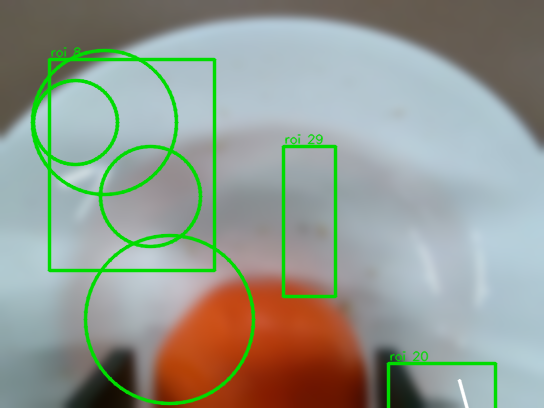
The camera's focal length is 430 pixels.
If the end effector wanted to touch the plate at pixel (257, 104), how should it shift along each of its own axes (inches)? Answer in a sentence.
Shift 0.1 inches right, 3.7 inches up and 0.4 inches back.
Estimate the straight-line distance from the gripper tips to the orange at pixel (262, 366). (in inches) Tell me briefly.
About 1.4 inches from the orange at pixel (262, 366).
